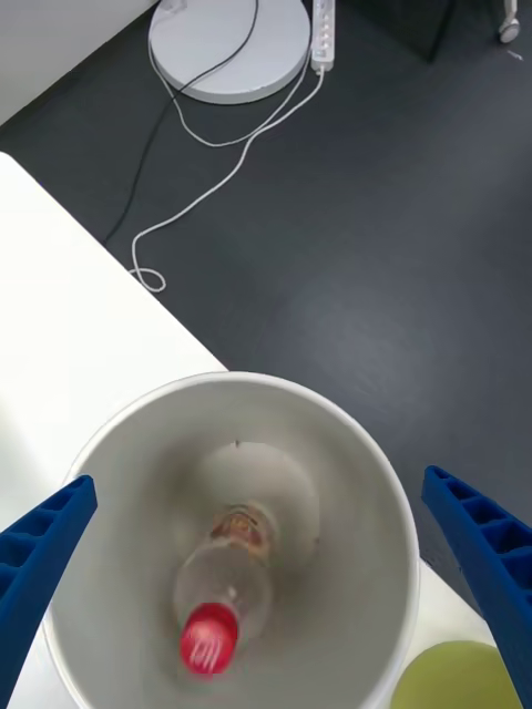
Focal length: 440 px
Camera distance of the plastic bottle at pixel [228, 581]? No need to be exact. 0.3 metres
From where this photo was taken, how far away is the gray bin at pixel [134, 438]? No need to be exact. 0.3 metres
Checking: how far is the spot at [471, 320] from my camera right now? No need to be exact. 1.3 metres
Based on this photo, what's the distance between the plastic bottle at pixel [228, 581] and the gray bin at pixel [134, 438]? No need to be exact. 0.1 metres
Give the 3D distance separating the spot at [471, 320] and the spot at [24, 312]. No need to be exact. 1.2 metres
